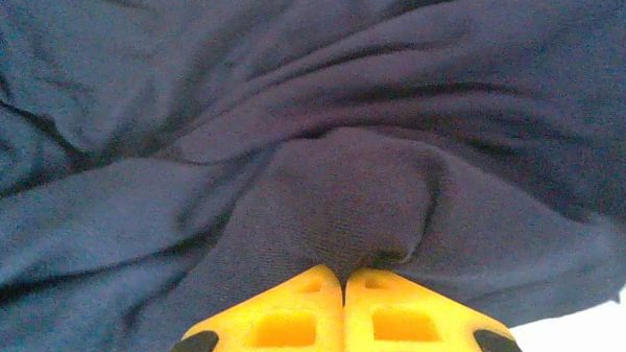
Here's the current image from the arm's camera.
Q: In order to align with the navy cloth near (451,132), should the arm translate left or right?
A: Right
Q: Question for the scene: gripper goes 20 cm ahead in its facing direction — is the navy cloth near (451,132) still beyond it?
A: No
